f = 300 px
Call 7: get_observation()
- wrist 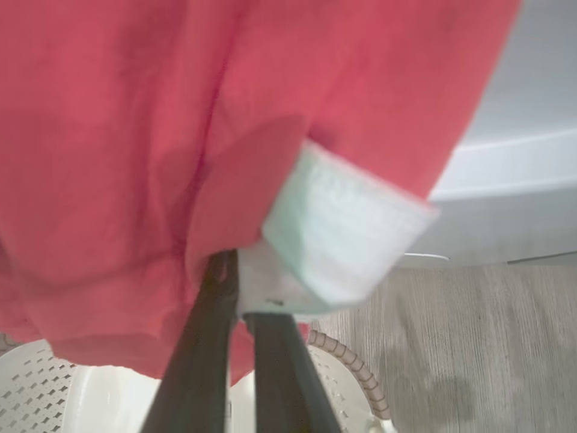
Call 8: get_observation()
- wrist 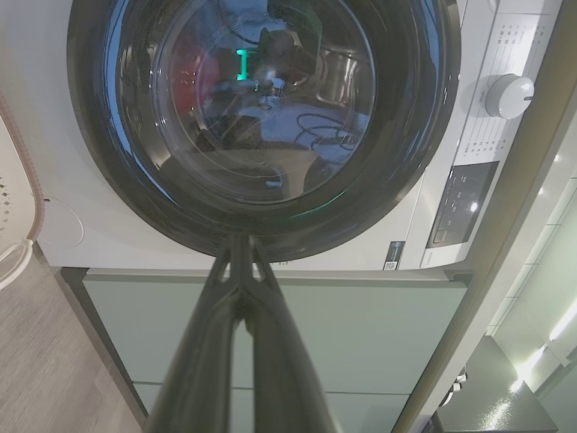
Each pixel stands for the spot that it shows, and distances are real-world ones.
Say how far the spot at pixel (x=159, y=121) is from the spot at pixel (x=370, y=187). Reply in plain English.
Just about 0.324m.
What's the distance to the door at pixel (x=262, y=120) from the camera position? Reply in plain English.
Roughly 0.427m from the viewpoint.
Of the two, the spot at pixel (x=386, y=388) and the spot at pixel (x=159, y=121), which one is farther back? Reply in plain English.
The farther one is the spot at pixel (x=386, y=388).
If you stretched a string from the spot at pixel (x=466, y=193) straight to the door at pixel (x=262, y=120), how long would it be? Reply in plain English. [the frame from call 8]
It comes to 0.338m.
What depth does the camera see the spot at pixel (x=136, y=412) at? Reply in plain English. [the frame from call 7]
That's 0.292m.
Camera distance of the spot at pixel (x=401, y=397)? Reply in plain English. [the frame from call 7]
Depth: 0.364m.
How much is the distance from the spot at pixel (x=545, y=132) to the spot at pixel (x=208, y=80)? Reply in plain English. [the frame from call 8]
Around 0.473m, point to point.
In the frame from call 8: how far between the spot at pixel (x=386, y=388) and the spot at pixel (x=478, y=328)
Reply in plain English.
Around 0.300m.
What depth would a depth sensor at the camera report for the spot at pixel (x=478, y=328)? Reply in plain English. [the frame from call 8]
Close to 0.638m.
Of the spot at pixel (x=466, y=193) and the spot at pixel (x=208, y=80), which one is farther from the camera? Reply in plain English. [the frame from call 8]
The spot at pixel (x=466, y=193) sits farther back.
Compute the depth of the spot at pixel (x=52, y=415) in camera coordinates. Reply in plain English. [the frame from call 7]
The spot at pixel (x=52, y=415) sits about 0.248m away.
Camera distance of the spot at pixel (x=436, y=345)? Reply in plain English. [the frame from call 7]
Roughly 0.392m.
